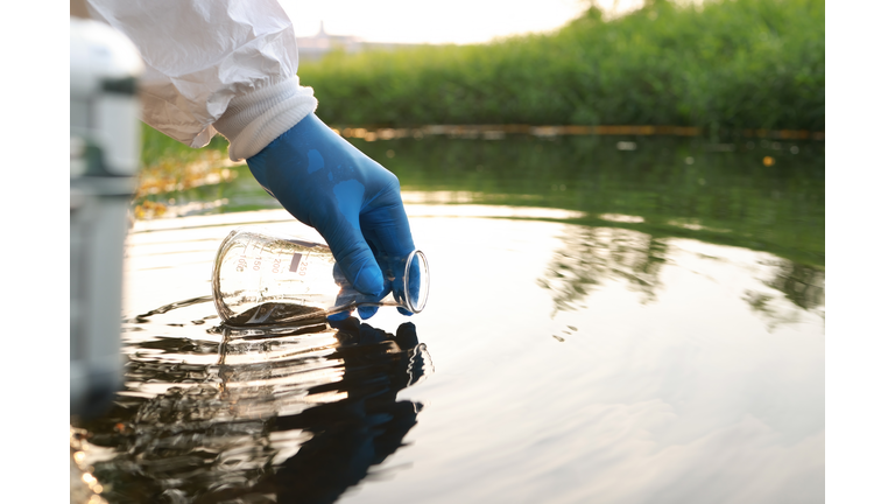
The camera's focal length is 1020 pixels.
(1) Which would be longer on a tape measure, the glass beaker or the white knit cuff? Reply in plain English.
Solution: Of the glass beaker and the white knit cuff, the one you would call bigger is the glass beaker.
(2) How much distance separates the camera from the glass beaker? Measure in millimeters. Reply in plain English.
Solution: Seen from the camera, the glass beaker lies at a depth of 689 millimetres.
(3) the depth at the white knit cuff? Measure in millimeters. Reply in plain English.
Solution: The camera sees the white knit cuff at a depth of 670 millimetres.
